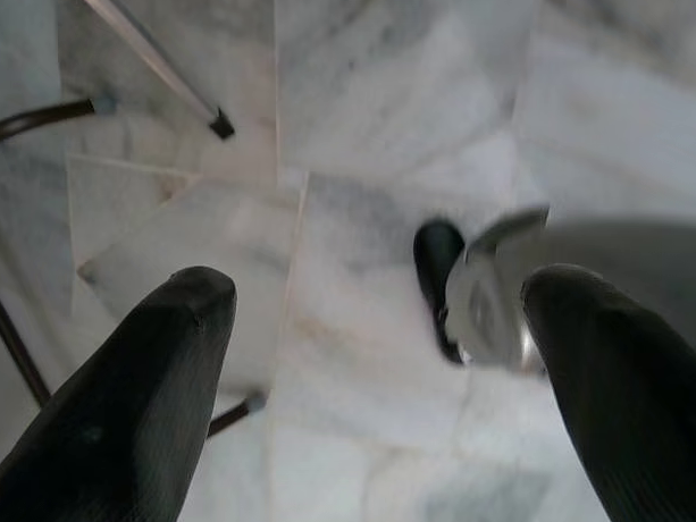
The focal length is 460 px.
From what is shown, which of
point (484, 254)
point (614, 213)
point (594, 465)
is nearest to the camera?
point (594, 465)

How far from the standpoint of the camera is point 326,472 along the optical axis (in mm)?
671

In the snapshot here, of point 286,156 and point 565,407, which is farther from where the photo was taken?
point 286,156

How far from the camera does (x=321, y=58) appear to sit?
606mm

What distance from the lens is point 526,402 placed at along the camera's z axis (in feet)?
2.048

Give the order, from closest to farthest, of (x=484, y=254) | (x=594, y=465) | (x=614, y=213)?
1. (x=594, y=465)
2. (x=484, y=254)
3. (x=614, y=213)

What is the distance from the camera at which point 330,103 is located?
611 millimetres

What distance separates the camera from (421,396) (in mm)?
640

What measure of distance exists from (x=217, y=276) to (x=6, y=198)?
76.1cm

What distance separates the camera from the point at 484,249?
0.298 meters

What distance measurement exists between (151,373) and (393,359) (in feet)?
1.949

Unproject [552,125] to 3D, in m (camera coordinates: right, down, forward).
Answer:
(0.258, -0.172, 0.581)

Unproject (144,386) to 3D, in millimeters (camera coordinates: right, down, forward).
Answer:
(-27, 17, 61)

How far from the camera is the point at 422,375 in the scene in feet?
2.086

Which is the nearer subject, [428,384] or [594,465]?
[594,465]

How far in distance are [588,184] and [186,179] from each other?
534 mm

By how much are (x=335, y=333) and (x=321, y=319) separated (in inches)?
1.05

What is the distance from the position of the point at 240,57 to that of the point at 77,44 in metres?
0.233

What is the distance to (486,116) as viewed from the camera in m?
0.589

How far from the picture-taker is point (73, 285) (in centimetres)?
68.8

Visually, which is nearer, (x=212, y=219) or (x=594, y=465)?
(x=594, y=465)

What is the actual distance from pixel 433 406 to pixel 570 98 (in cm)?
44.2

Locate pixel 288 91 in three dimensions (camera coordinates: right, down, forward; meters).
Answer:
(-0.079, -0.226, 0.616)
